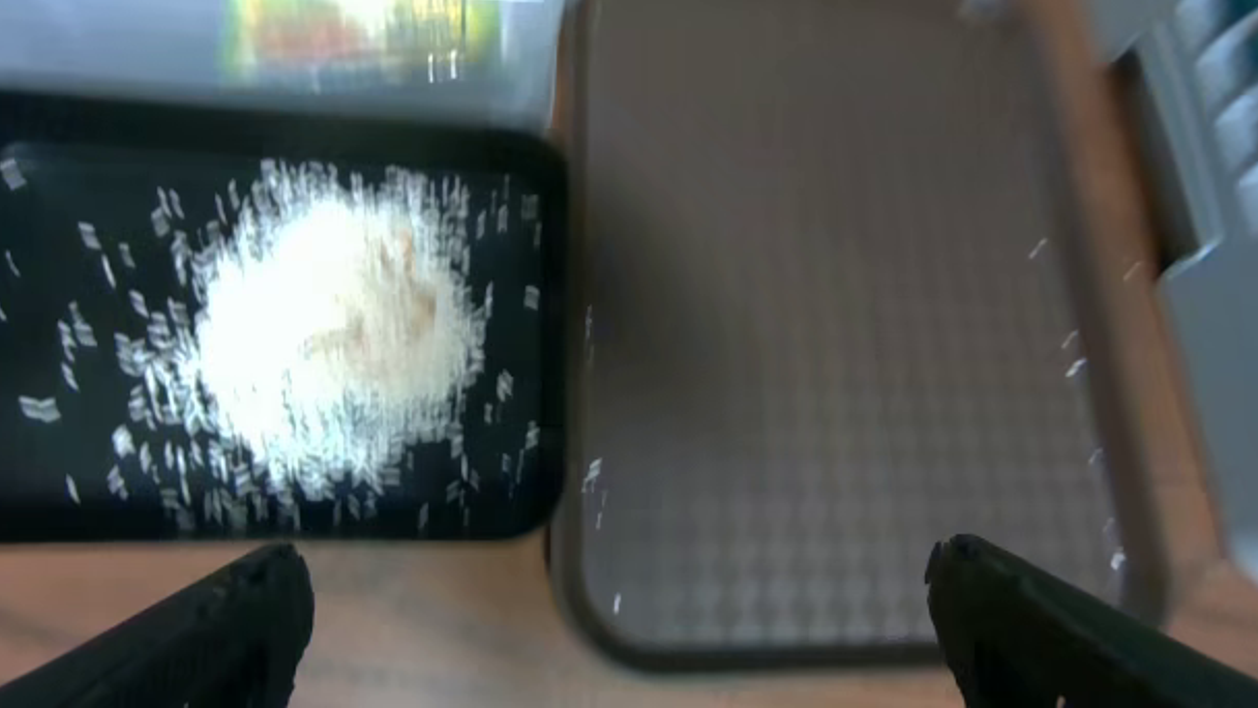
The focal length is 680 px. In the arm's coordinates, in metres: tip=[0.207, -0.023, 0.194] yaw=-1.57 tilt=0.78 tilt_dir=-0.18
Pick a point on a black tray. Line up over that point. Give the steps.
Black tray: at (98, 150)
Spot straight below the gripper: (528, 560)
Gap right in the image ≈ -0.209 m
Gap up in the image ≈ 0.180 m
Image right, in the arm's axes = (cos(yaw), sin(yaw)) = (cos(-1.57), sin(-1.57)) = (0.001, -1.000)
Image up, in the arm's axes = (-sin(yaw), cos(yaw)) = (1.000, 0.001)
Move = gap right × image right + gap up × image up = -0.209 × (0.001, -1.000) + 0.180 × (1.000, 0.001) = (0.180, 0.209) m
New position = tip + move = (0.207, -0.023) + (0.180, 0.209) = (0.387, 0.186) m
Distance to move = √(0.180² + 0.209²) = 0.276 m
Lined up before moving (within 0.02 m)? 0.276 ≥ 0.02, so no
